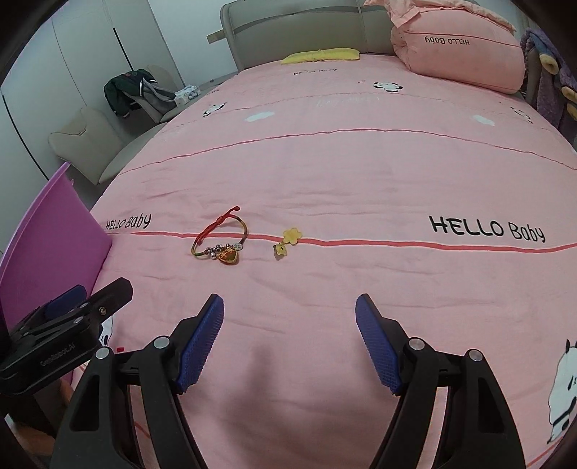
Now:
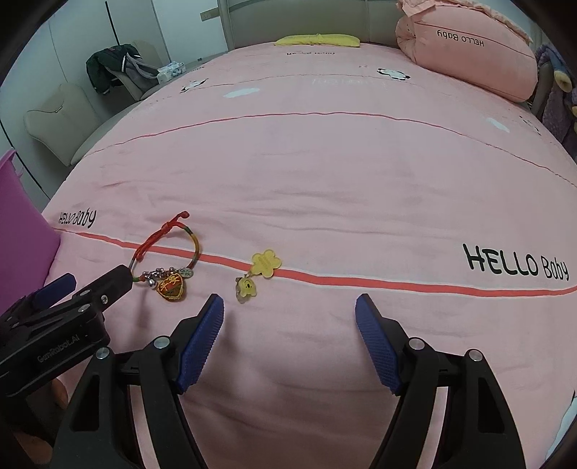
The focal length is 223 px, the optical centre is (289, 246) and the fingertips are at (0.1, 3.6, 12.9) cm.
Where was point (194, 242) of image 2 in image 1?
[243, 227]
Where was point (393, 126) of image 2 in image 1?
[383, 137]
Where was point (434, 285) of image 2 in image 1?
[404, 242]
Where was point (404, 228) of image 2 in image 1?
[385, 209]
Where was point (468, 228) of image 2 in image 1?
[438, 205]
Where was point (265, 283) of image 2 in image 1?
[292, 247]
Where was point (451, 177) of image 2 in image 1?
[426, 171]
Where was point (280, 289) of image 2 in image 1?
[302, 250]
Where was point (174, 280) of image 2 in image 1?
[231, 250]
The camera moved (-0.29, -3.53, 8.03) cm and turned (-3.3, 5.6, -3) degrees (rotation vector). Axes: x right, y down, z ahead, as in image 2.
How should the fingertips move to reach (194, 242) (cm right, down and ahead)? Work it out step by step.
In image 1: (243, 227)
Lens distortion: small
Corrected for the turn = (243, 227) rotated by (3.3, -5.6, 3) degrees = (221, 210)
Shift in y = 210 − 242 = -32 px
Pixels from centre = 210 − 246 = -36 px
Depth = (focal length × move down − pixels from centre × move ahead) ÷ shift = (223 × (-3.53) − (-36) × 8.03) ÷ (-32) = (-787.19 − (-289.08)) ÷ (-32) = -498.11 ÷ (-32) = 15.6 cm
Right of the camera ≈ -7.2 cm
Down from the camera ≈ -0.3 cm
From the fingertips = (right, down, depth) − fingertips = (-7.2, -0.3, 15.6) − (0.1, 3.6, 12.9) = (-7.3, -3.9, 2.7) cm
Between the fingers? no
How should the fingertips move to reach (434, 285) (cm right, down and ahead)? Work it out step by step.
In image 1: (404, 242)
Lens distortion: too large to triangulate
Estimated depth ≈ 12.2 cm
Right of the camera ≈ 9.5 cm
Down from the camera ≈ 2.6 cm
From the fingertips = (right, down, depth) − fingertips = (9.5, 2.6, 12.2) − (0.1, 3.6, 12.9) = (9.4, -1.0, -0.7) cm
Between the fingers? no
